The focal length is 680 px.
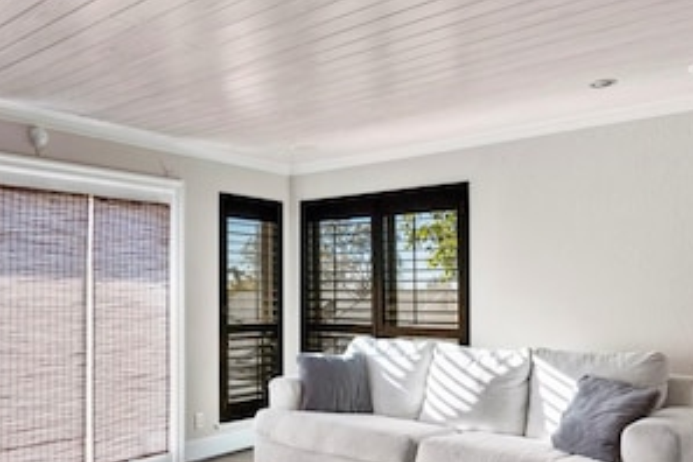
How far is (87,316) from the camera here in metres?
4.37

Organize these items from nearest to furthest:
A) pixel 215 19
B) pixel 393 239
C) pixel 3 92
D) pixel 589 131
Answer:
pixel 215 19 < pixel 3 92 < pixel 589 131 < pixel 393 239

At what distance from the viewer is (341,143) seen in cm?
543

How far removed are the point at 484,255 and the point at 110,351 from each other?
276cm

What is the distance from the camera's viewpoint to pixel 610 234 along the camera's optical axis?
462 cm

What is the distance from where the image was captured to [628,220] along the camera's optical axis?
4556 mm

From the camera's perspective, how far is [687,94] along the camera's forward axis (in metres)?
4.35

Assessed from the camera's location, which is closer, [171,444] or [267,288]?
[171,444]

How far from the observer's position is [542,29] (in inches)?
125

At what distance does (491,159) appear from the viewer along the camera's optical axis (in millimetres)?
5155

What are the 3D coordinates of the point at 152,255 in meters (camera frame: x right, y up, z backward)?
(-1.44, -0.18, -4.88)

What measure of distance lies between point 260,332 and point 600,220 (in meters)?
2.76

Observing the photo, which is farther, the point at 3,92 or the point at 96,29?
the point at 3,92

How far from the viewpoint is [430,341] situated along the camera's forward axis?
5.00 meters

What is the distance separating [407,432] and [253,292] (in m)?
2.14

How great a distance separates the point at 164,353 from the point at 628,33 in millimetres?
3510

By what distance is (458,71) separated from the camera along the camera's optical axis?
374 cm

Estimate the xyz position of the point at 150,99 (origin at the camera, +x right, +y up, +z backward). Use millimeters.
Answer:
(-1183, 782, -3995)

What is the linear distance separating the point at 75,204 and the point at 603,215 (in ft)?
11.2

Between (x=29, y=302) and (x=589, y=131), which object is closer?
(x=29, y=302)

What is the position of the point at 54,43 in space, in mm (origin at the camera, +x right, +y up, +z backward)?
(-1349, 863, -3030)

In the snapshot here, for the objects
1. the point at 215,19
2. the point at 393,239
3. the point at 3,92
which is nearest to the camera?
the point at 215,19

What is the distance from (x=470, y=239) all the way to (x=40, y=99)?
312cm
